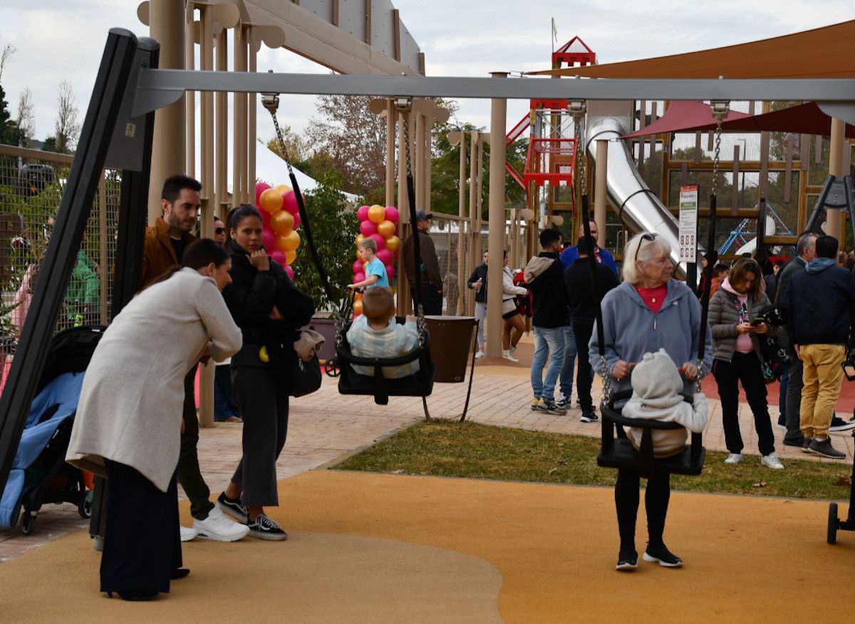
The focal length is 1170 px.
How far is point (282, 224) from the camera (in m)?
14.73
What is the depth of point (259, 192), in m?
15.38
